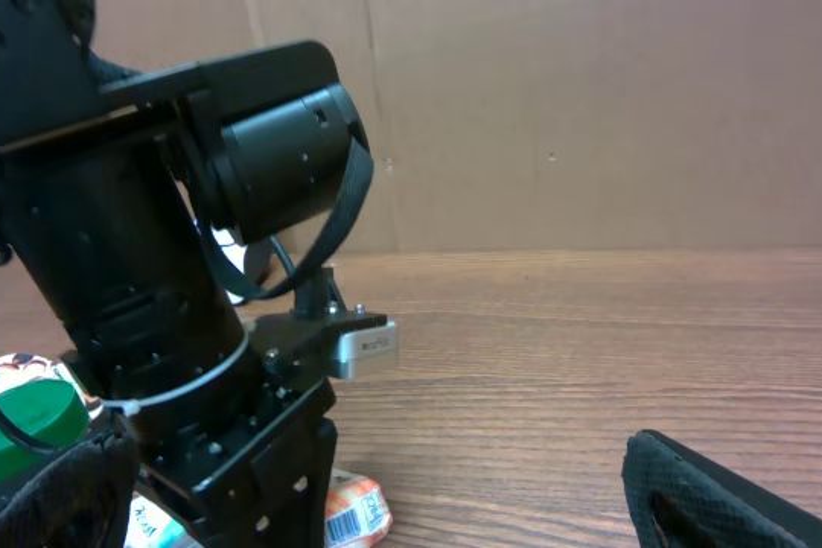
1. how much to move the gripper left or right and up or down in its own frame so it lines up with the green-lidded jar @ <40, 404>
0.213 meters to the left, 0.125 meters down.
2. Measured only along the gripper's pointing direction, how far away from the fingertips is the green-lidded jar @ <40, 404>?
0.163 meters.
